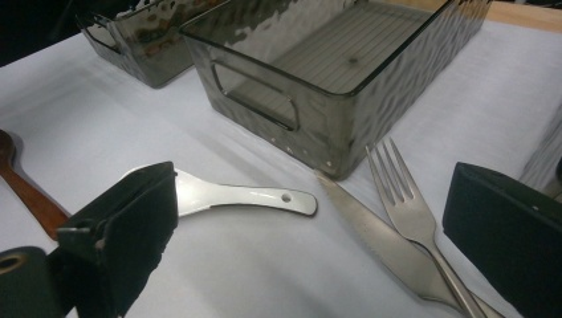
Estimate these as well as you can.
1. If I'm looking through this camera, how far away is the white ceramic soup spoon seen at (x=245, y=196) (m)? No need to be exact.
Somewhere near 0.19 m.
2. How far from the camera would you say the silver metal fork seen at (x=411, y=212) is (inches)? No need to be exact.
Around 7 in.
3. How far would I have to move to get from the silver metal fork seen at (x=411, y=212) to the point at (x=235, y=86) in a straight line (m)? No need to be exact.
~0.16 m
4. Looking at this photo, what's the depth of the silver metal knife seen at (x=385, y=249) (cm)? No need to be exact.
16 cm, roughly.
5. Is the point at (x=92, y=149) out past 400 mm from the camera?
Nope
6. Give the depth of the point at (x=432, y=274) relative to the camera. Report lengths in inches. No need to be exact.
I'd say 6 in.
